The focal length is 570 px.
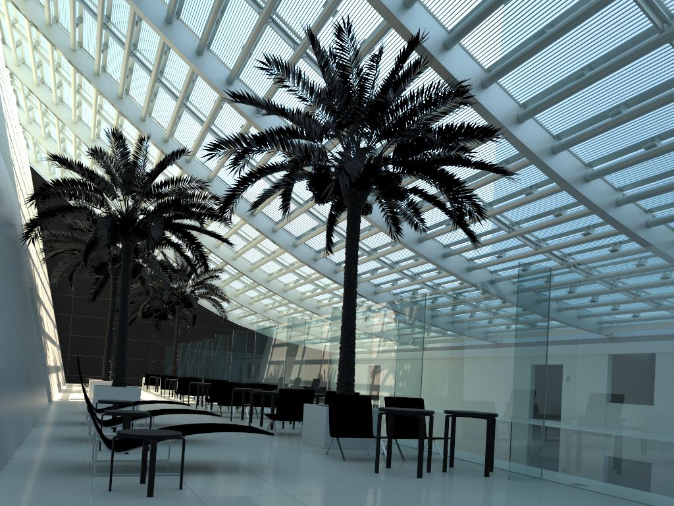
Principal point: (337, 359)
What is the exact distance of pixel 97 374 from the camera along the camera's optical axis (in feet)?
119

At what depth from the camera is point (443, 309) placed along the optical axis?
30.5 ft

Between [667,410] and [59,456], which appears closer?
[667,410]

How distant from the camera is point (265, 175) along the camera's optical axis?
9907mm

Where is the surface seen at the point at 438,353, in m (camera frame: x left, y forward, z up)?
(-1.65, 9.34, 0.10)

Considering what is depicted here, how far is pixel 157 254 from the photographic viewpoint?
1336 inches

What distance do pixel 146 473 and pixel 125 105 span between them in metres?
17.5

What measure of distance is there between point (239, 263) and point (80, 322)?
47.7 ft

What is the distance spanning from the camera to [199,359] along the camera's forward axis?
27.8 metres

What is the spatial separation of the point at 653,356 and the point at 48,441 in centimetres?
761

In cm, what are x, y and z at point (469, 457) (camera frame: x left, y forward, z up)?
(-195, 843, -143)

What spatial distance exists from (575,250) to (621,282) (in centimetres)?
948

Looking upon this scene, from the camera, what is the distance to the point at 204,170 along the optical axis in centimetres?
2040

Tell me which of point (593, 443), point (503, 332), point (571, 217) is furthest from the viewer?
point (571, 217)

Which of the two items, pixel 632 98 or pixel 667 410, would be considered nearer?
pixel 667 410

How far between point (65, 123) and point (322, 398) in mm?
18688

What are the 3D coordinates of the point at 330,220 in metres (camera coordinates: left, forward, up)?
(0.13, 11.53, 2.80)

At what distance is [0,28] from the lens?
2247cm

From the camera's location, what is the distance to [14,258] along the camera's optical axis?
38.0 ft

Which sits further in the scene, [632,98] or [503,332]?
[632,98]

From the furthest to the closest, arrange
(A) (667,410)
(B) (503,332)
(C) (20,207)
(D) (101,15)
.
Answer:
1. (C) (20,207)
2. (D) (101,15)
3. (B) (503,332)
4. (A) (667,410)

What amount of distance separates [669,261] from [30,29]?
22.3 m

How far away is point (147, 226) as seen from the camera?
13.5 metres
